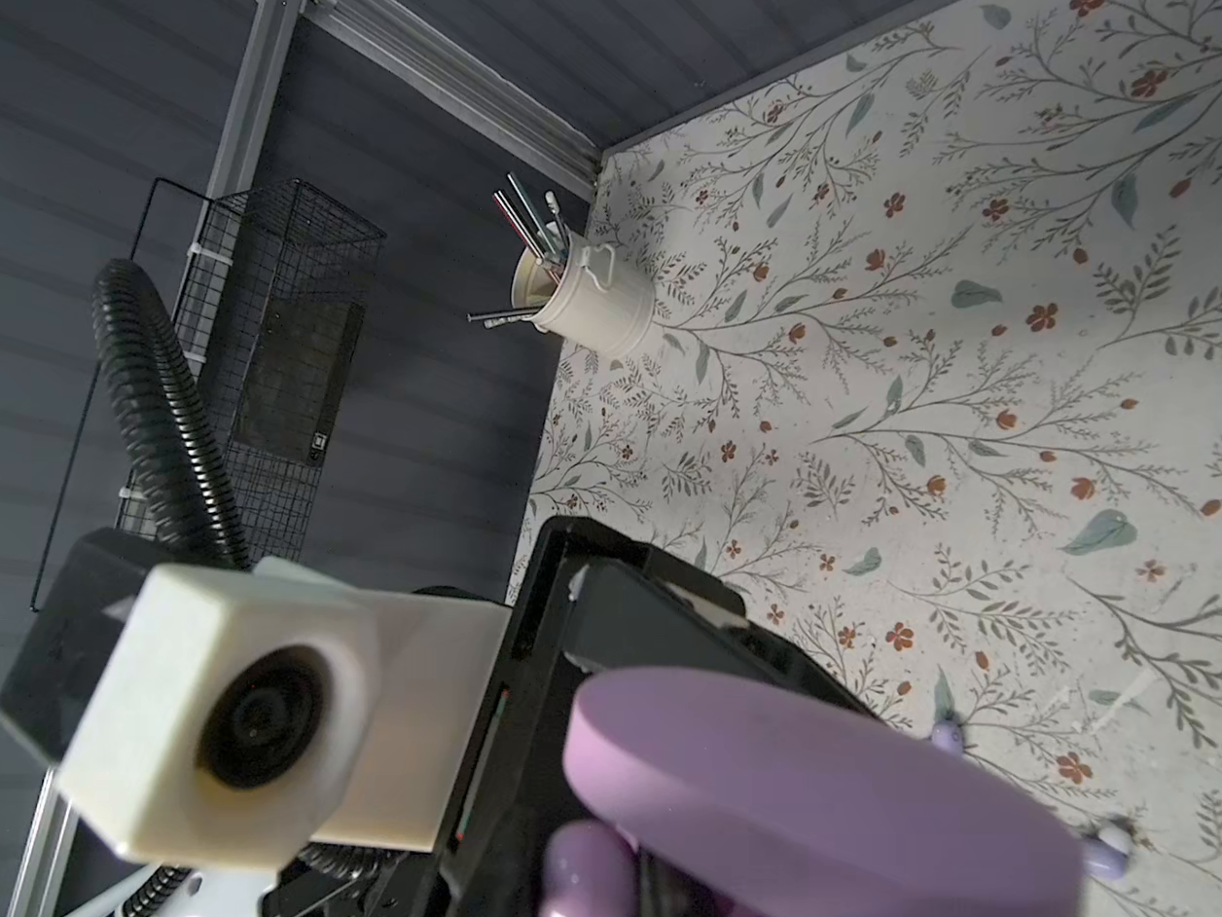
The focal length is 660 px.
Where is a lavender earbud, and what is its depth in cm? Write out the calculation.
Position in the image: (583, 895)
Edge pixels: (541, 899), (635, 908)
Size in the image = √((635 - 541)² + (908 - 899)²) = 94 px
Real size ≈ 1.1 cm
Depth = focal length · real size / size in the image = 660 · 1.1 / 94 = 7.7 cm
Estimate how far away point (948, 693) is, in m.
0.39
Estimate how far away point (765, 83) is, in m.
0.63
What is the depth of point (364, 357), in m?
0.70
